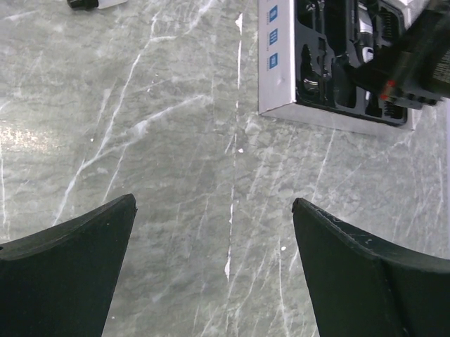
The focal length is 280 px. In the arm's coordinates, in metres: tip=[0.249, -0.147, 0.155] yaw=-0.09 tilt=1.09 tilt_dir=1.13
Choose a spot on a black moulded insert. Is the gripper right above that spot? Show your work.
Black moulded insert: pixel (335, 40)
Where the gripper would land: (138, 199)
Gap right in the picture ≈ 0.241 m
Gap up in the picture ≈ 0.218 m
Picture right, in the arm's axes = (cos(yaw), sin(yaw)) = (cos(-0.09), sin(-0.09)) = (0.996, -0.090)
Picture up, in the arm's axes = (-sin(yaw), cos(yaw)) = (0.090, 0.996)
Move = gap right × picture right + gap up × picture up = 0.241 × (0.996, -0.090) + 0.218 × (0.090, 0.996) = (0.260, 0.195) m
New position = tip + move = (0.249, -0.147) + (0.260, 0.195) = (0.509, 0.048) m
Distance to move = √(0.260² + 0.195²) = 0.325 m
Lined up (within 0.02 m)? 0.325 ≥ 0.02, so no
